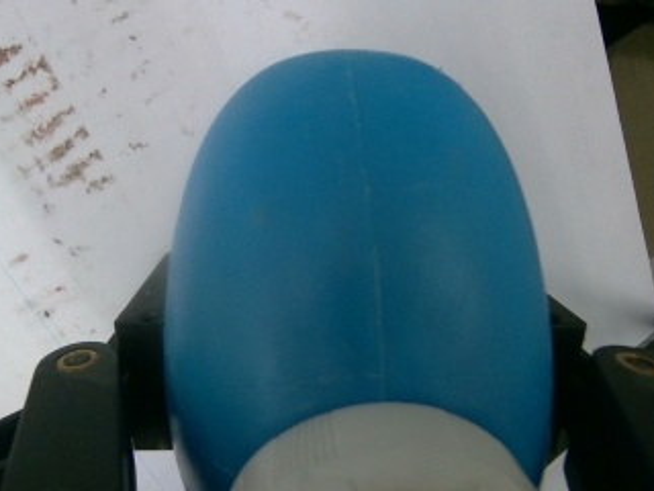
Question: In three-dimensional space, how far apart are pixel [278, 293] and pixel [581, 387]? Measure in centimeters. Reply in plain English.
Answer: It's about 5.6 cm.

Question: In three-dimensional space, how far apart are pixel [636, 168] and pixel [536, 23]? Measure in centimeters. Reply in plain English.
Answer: It's about 20.1 cm.

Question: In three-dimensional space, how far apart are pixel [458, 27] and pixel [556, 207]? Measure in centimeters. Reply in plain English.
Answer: It's about 9.8 cm.

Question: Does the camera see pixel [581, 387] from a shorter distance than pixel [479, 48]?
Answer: Yep

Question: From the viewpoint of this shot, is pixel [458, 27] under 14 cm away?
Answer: Nope

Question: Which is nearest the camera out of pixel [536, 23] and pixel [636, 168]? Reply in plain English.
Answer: Pixel [536, 23], it seems.

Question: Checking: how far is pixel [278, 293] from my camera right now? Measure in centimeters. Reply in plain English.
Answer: 6.7 cm.

